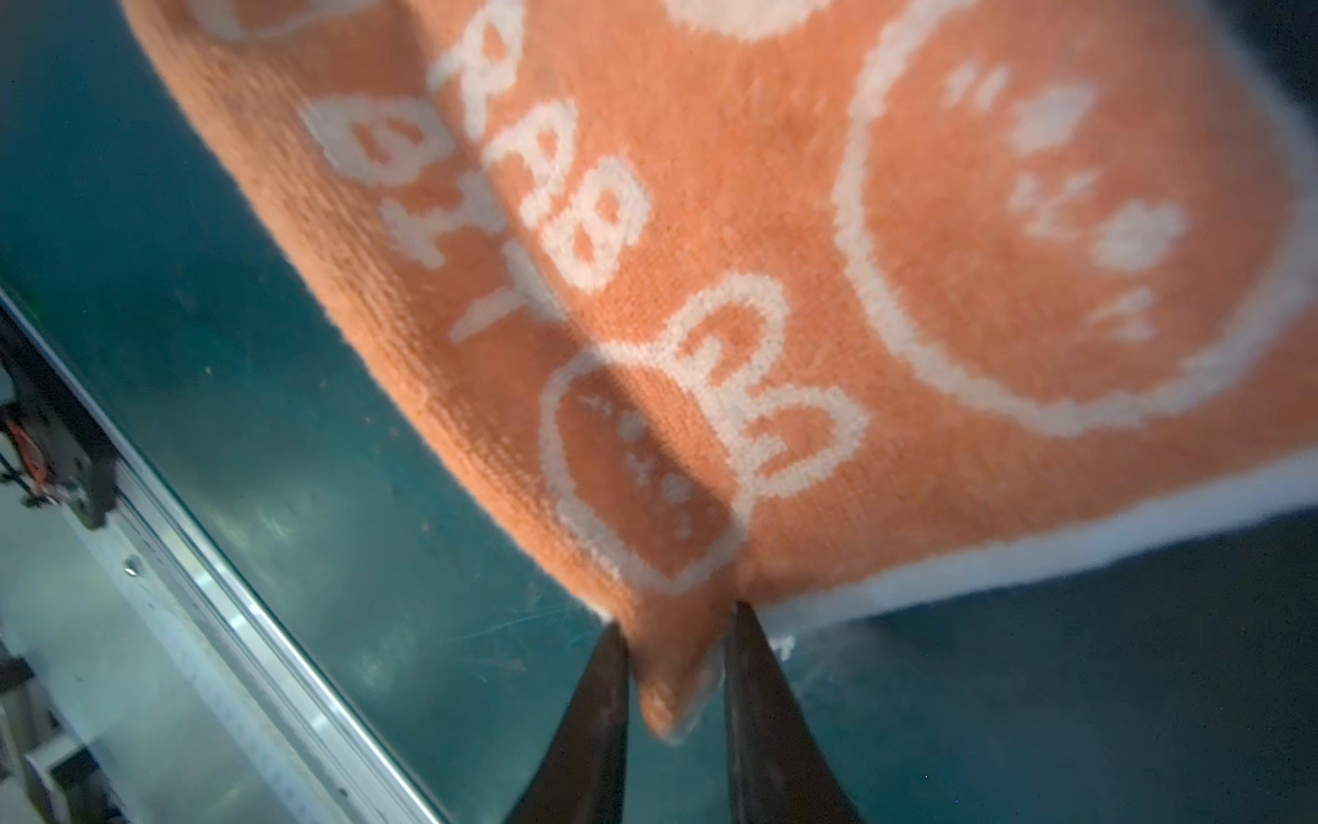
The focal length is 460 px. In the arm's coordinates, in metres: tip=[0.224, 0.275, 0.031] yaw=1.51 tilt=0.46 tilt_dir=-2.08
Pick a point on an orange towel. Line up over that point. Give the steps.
Orange towel: pixel (712, 213)
Where the gripper would land: (657, 648)
Gap right in the image ≈ 0.007 m
Gap up in the image ≈ 0.079 m
Image right, in the arm's axes = (cos(yaw), sin(yaw)) = (cos(1.51), sin(1.51)) = (0.061, 0.998)
Image up, in the arm's axes = (-sin(yaw), cos(yaw)) = (-0.998, 0.061)
Move = gap right × image right + gap up × image up = 0.007 × (0.061, 0.998) + 0.079 × (-0.998, 0.061) = (-0.078, 0.012) m
New position = tip + move = (0.224, 0.275) + (-0.078, 0.012) = (0.146, 0.287) m
Distance to move = √((-0.078)² + 0.012²) = 0.079 m
Lined up before moving (within 0.02 m)? 0.079 ≥ 0.02, so no
